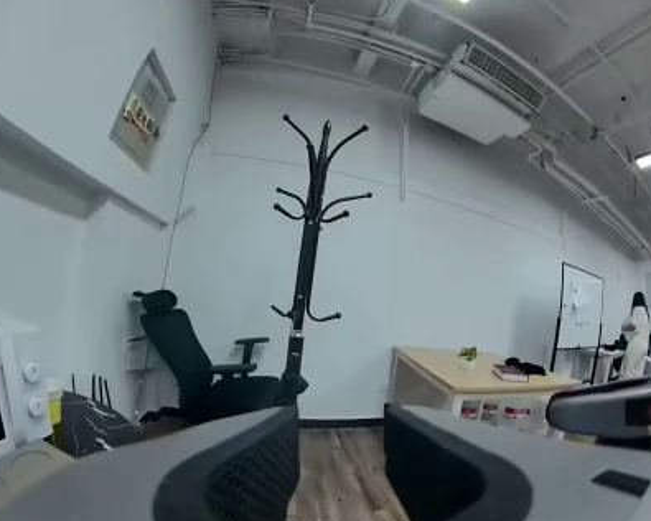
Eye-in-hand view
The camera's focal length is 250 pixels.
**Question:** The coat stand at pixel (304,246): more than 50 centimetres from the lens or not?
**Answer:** Yep.

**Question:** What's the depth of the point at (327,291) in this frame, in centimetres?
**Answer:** ~190.2 centimetres.

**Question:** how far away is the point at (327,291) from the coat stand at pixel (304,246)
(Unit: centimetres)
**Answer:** ~112.4 centimetres.

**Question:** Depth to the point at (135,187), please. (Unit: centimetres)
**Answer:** ~117.4 centimetres.

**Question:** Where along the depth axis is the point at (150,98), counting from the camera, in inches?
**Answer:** ~44.6 inches.

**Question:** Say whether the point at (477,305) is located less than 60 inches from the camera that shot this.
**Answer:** Nope.

